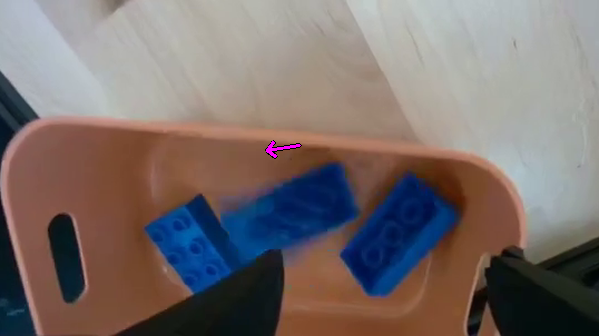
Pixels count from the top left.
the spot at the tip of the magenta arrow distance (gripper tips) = 12.9 centimetres
